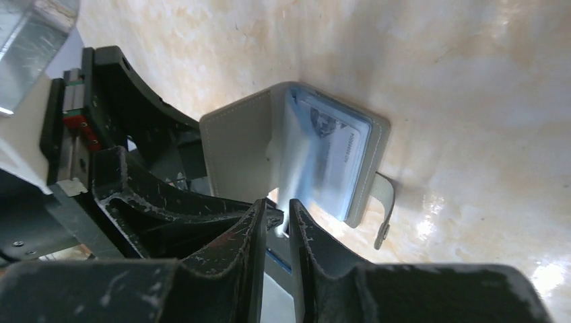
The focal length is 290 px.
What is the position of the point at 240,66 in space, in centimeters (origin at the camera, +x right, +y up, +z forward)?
(-4.1, 8.6, 25.7)

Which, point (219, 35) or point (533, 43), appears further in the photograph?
point (219, 35)

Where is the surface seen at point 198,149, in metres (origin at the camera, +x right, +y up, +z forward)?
(-0.060, 0.010, 0.201)

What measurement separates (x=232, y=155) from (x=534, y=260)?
18.6cm

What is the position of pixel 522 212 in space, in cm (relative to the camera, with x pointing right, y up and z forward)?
(12.1, -2.5, 14.7)

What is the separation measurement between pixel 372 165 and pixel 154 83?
34.9cm

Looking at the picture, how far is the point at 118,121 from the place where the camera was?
165 mm

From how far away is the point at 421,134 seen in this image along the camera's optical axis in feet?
0.548

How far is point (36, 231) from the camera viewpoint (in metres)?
0.128

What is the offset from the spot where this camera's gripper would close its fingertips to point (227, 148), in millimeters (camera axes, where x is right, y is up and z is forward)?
(-35, 31, 49)

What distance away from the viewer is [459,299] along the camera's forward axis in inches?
1.22

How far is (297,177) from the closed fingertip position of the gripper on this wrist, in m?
0.079

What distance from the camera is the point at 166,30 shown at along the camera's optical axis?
0.322 metres

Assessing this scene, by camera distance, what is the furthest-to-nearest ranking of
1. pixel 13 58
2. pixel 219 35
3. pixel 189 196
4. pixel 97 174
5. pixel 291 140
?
pixel 219 35 > pixel 291 140 > pixel 189 196 > pixel 97 174 > pixel 13 58

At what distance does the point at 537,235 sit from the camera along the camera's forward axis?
0.482 feet

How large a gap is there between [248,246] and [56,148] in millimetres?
90

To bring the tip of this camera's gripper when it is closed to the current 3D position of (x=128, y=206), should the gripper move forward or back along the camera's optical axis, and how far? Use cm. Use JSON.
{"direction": "back", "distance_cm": 3.0}

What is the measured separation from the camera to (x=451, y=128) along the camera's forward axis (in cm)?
15.4

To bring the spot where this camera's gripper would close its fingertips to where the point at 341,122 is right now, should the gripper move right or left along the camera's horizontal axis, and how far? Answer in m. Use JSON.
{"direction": "right", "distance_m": 0.040}

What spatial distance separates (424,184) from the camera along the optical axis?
180 mm

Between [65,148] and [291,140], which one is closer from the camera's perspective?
[65,148]

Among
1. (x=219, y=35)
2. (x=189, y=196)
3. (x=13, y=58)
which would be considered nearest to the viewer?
(x=13, y=58)

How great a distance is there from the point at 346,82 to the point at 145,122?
0.127 m

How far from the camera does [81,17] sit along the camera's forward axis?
0.521 metres

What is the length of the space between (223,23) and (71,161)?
0.181 meters

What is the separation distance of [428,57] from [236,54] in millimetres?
164
